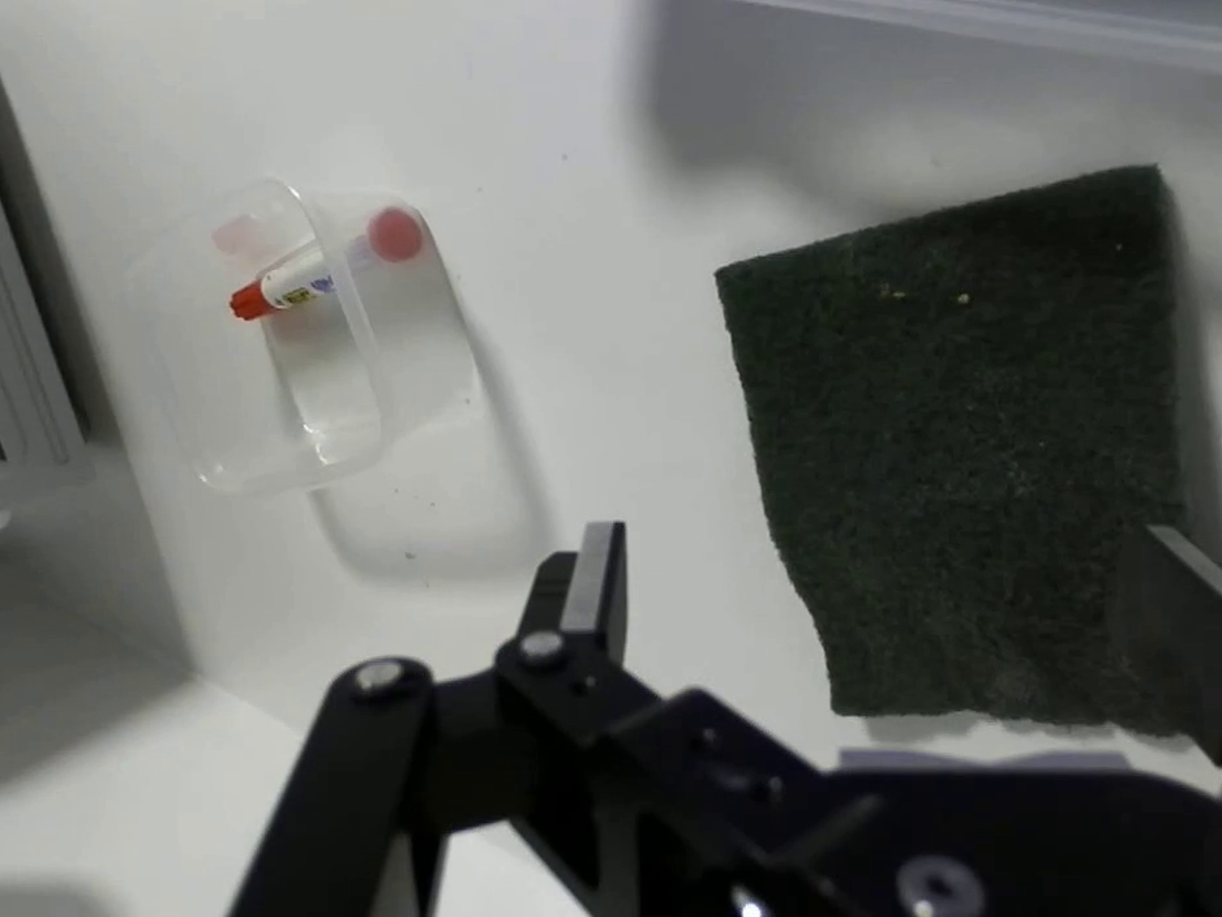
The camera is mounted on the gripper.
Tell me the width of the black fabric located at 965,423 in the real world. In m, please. 0.125 m
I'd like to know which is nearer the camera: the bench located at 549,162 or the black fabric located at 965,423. the black fabric
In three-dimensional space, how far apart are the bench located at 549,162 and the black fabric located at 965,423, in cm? 16.4 cm
